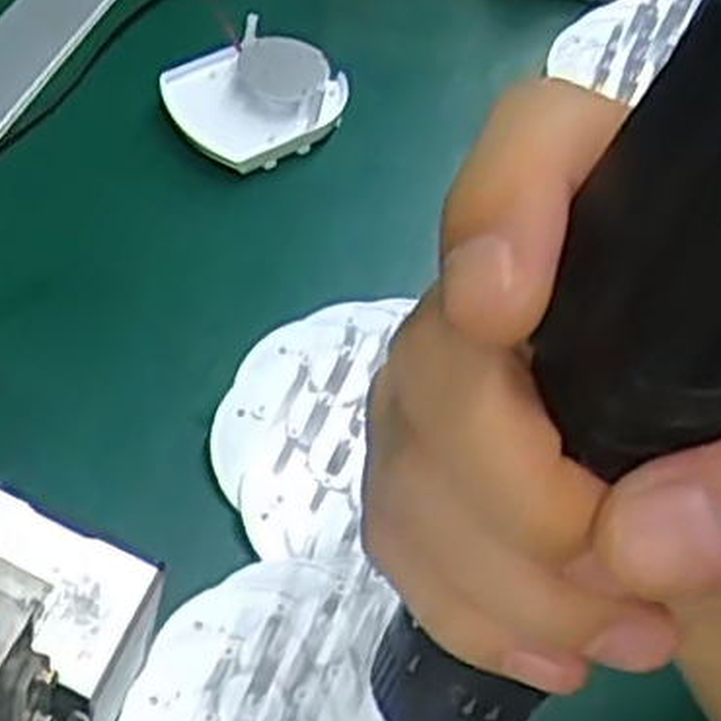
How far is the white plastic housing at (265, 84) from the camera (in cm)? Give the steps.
Endpoints: (189, 143), (323, 53)
Physical size ~ 6.9 cm
Size in the image = sqrt((323 - 189)**2 + (143 - 53)**2) = 161 px
Focal length ~ 1170 px
Distance = focal length * physical size / size in the image = 1170 * 6.9 / 161 = 50.1 cm
